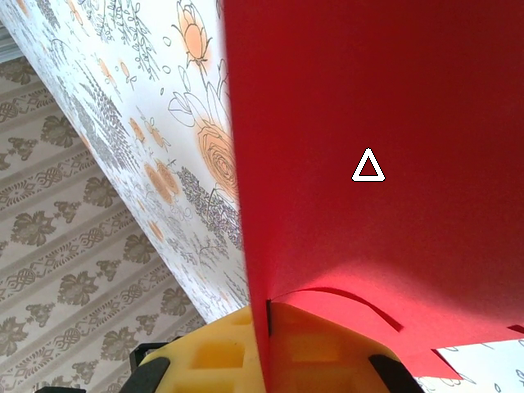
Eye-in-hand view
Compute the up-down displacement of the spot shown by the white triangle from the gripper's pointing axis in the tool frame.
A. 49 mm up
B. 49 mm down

A.

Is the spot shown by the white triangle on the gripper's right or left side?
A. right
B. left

A.

